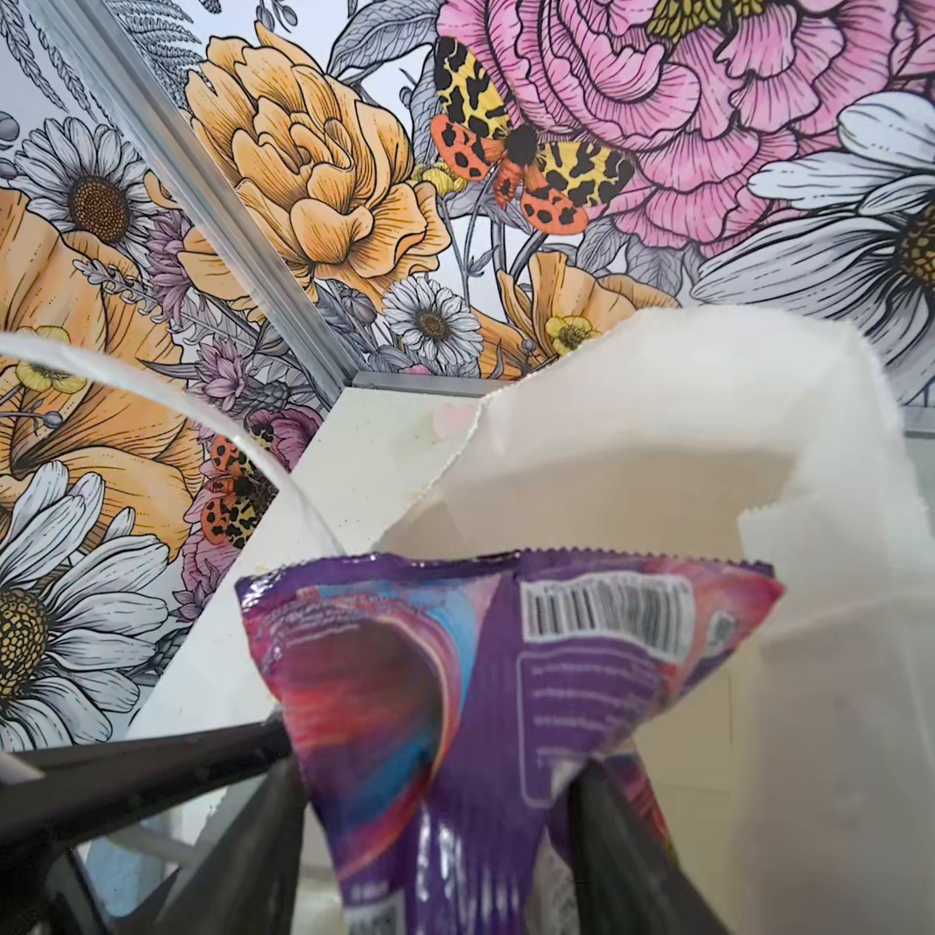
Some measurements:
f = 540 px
| the purple packet up/down offset (gripper frame) | 2.1 cm up |
| the purple packet distance to camera | 8.8 cm |
| left/right shift for the purple packet | 0.5 cm right |
